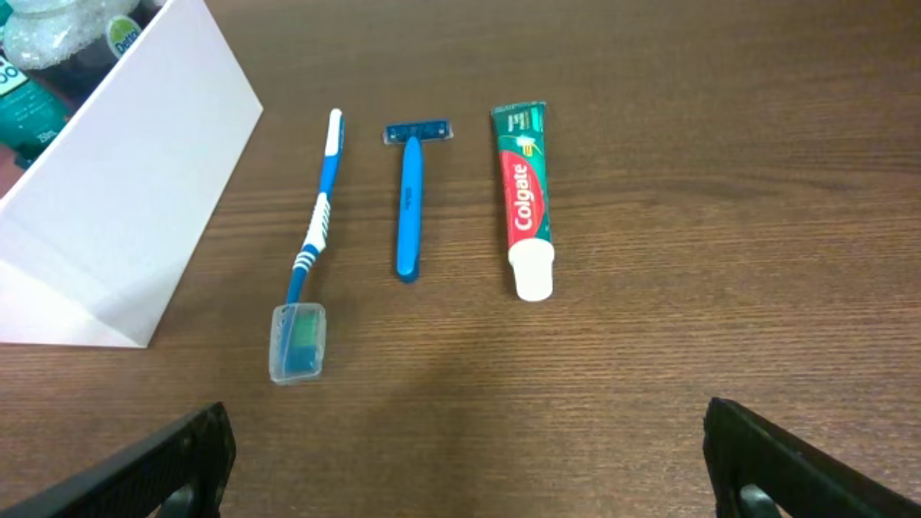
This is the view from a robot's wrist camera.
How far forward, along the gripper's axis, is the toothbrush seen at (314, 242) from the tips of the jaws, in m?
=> ~0.157 m
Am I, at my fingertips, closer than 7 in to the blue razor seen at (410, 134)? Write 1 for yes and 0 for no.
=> 0
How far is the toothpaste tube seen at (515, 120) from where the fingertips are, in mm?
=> ~225 mm
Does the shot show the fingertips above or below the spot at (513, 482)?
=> above
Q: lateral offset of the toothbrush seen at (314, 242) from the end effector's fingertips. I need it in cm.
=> left by 7.7 cm
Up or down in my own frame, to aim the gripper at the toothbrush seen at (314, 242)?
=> down
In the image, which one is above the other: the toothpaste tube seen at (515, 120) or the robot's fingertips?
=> the toothpaste tube seen at (515, 120)
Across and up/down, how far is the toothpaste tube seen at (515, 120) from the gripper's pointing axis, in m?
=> right by 0.035 m, up by 0.029 m
